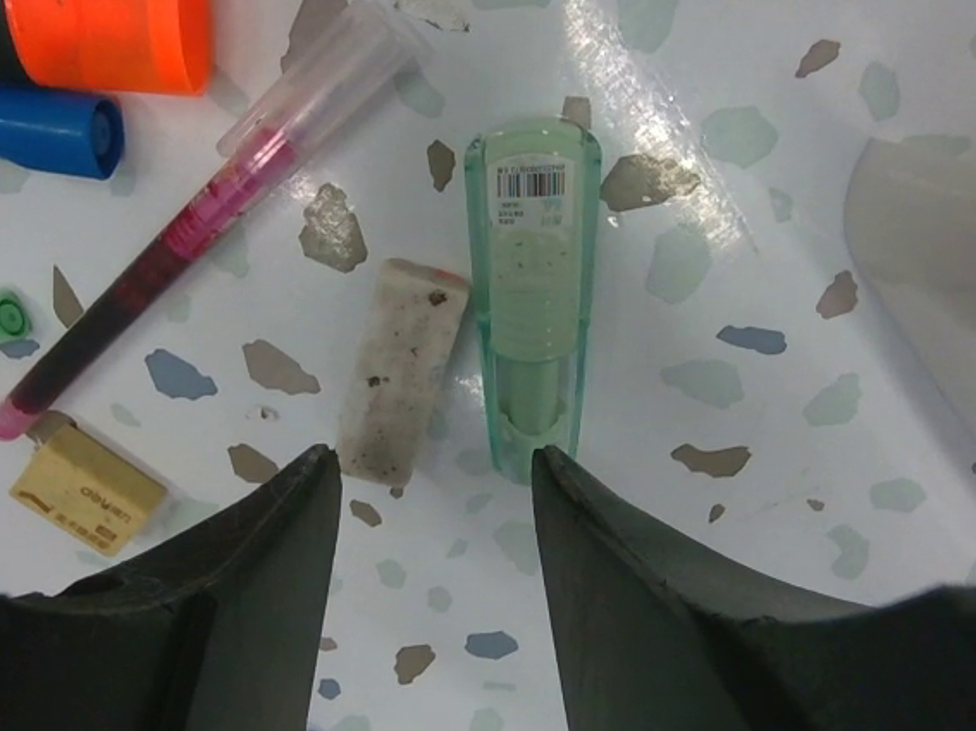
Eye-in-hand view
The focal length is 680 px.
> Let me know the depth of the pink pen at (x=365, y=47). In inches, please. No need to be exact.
About 5 inches.
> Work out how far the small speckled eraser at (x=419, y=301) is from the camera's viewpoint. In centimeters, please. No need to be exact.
About 15 centimeters.
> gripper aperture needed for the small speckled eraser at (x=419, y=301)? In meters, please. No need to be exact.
About 0.02 meters.
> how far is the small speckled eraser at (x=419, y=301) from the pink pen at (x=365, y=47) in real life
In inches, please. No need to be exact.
About 2 inches.
